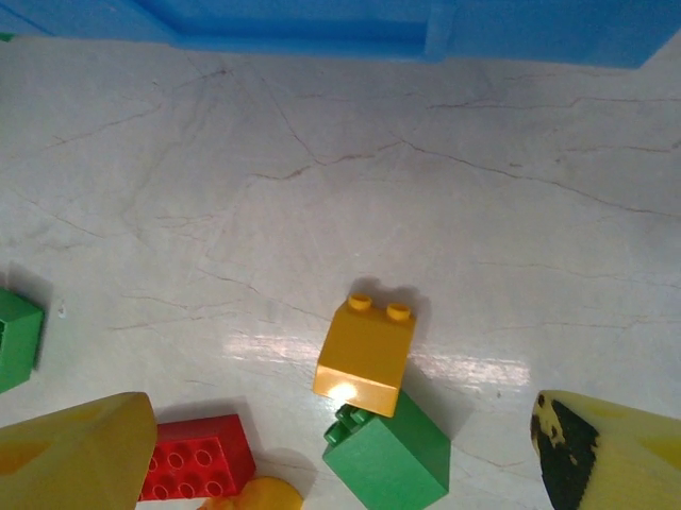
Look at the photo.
A vertical partition drawn in the image halfway between the chunky green brick seen at (388, 452) and the flat red brick seen at (203, 458) splits the picture in two. Which part holds the flat red brick seen at (203, 458): left or right?

Left

Compared with the flat red brick seen at (203, 458), which side edge of the frame is the chunky green brick seen at (388, 452) closer to, left or right?

Right

If the photo were rotated 90 degrees clockwise, which would be further left: the yellow brick seen at (364, 344) or the flat red brick seen at (203, 458)?

The flat red brick

